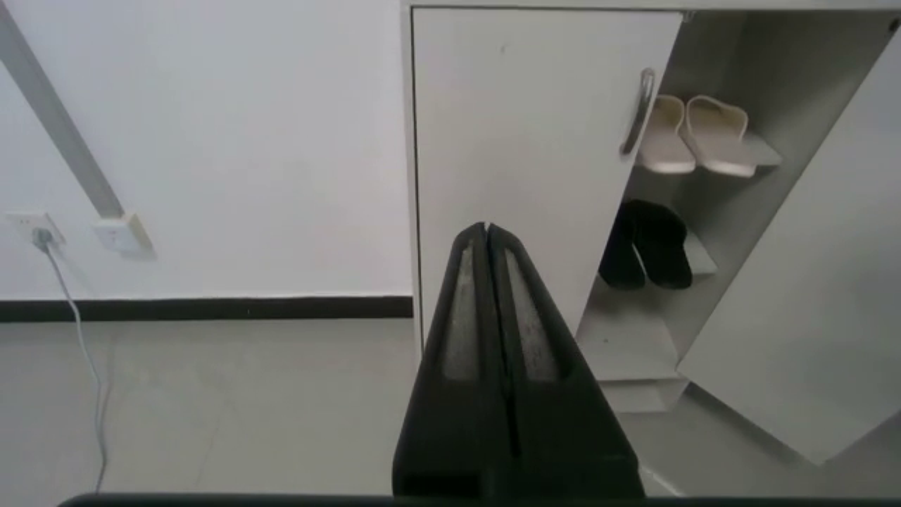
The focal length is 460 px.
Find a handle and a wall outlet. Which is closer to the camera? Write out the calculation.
Handle: at (645, 93), depth ≈ 41.9 cm
Wall outlet: at (120, 231), depth ≈ 81.0 cm
Comparison: 41.9 < 81.0
Closer to the camera: handle
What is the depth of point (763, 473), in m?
0.825
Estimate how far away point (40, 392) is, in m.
0.888
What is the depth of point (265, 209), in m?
0.816
